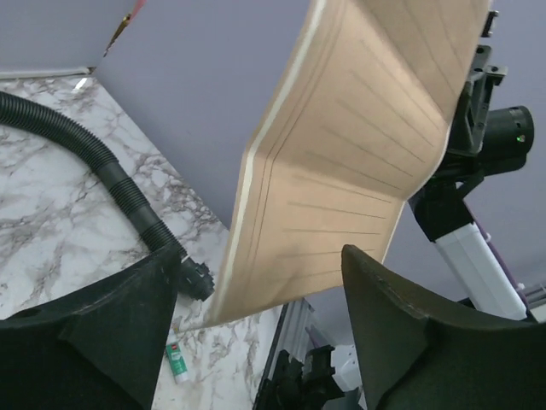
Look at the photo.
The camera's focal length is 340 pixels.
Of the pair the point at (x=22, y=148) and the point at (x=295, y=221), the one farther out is the point at (x=22, y=148).
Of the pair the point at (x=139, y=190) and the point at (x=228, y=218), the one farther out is the point at (x=228, y=218).
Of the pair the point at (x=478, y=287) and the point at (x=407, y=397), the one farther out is the point at (x=478, y=287).
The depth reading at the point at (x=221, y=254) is 77.6 centimetres.
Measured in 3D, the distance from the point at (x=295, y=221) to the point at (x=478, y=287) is 40.9 centimetres.
